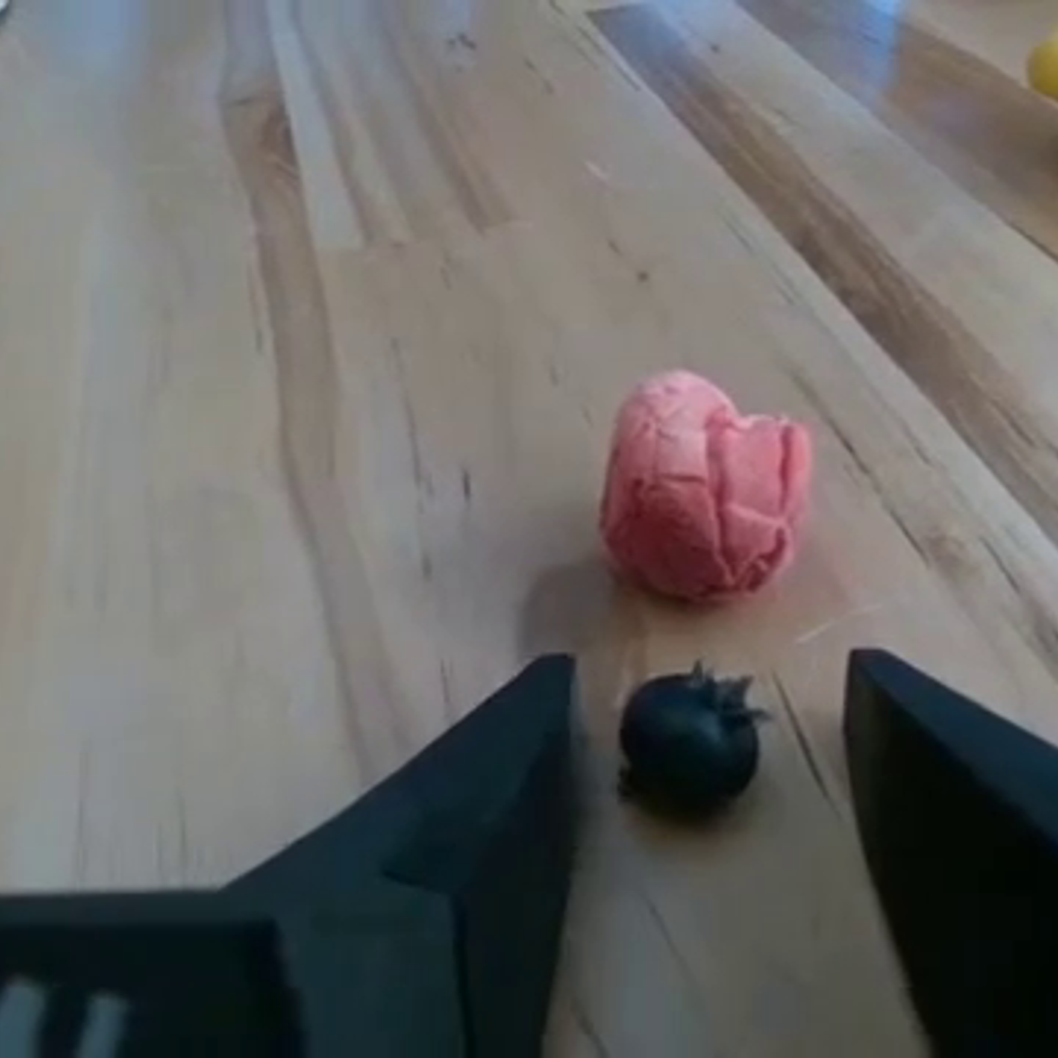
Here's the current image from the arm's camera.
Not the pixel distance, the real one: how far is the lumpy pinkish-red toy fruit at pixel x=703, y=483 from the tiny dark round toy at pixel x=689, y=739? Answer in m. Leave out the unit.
0.030
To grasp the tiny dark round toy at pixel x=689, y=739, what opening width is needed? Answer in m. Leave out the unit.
0.015
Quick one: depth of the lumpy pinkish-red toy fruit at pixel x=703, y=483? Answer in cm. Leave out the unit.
11.4
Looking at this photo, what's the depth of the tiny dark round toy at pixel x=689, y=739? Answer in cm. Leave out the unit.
10.3
